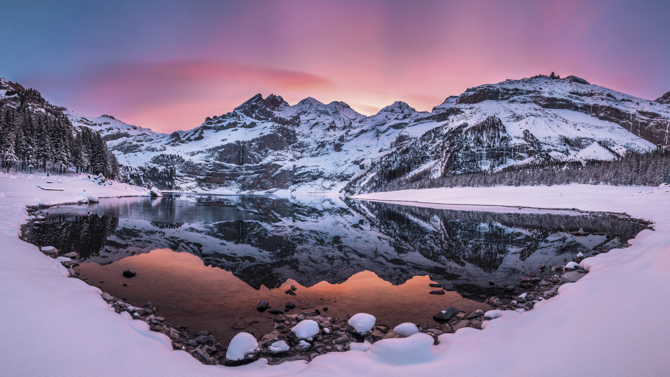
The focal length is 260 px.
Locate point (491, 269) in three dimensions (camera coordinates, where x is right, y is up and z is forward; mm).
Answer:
(7590, -3940, 12383)

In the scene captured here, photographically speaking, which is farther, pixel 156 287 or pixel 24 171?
pixel 24 171

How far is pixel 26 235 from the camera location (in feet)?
47.5

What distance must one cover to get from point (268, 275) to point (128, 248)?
943cm

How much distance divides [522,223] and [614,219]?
31.1 feet

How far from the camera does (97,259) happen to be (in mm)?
12312

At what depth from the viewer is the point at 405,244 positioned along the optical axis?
19.0 metres

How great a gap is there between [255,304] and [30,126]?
318 feet

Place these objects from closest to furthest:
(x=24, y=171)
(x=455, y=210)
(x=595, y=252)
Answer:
1. (x=595, y=252)
2. (x=455, y=210)
3. (x=24, y=171)

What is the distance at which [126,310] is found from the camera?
7055mm

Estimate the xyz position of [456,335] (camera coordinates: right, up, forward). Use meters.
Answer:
(2.86, -3.43, 5.99)

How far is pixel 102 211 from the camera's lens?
31.4 metres

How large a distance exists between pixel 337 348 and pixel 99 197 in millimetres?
67532

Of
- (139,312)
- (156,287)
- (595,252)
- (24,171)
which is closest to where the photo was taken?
(139,312)

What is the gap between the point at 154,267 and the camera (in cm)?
1194

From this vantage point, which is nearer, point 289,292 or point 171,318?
point 171,318

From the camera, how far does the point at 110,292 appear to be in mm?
8625

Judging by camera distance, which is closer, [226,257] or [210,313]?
[210,313]

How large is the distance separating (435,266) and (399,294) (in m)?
4.51

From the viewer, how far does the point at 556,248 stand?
15.9 metres

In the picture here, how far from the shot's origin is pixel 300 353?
18.9ft

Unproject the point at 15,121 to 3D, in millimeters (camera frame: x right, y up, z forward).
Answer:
(-79080, 16593, 63219)

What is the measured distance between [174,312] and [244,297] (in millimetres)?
2128
